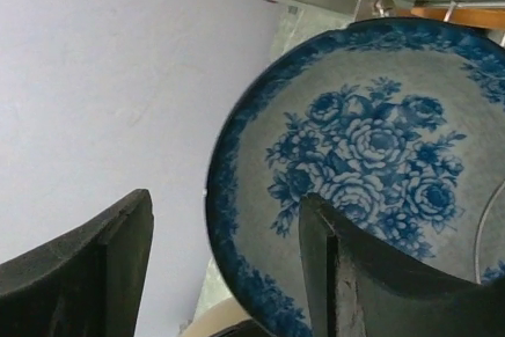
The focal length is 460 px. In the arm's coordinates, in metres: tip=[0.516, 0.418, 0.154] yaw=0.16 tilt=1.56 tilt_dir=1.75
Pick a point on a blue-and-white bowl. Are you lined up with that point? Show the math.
Blue-and-white bowl: pixel (394, 118)
Going straight down, the gripper lands at: (396, 227)
Offset right in the image ≈ 0.027 m
Offset up in the image ≈ 0.026 m
Image right, in the arm's axes = (cos(yaw), sin(yaw)) = (cos(0.16), sin(0.16)) = (0.987, 0.159)
Image up, in the arm's axes = (-sin(yaw), cos(yaw)) = (-0.159, 0.987)
Move = offset right * image right + offset up * image up = 0.027 * (0.987, 0.159) + 0.026 * (-0.159, 0.987) = (0.023, 0.030) m
Goal = tip + move = (0.516, 0.418) + (0.023, 0.030) = (0.539, 0.448) m
Length of the move = sqrt(0.023^2 + 0.030^2) = 0.038 m
Lined up (within 0.02 m)? 0.038 >= 0.02, so no
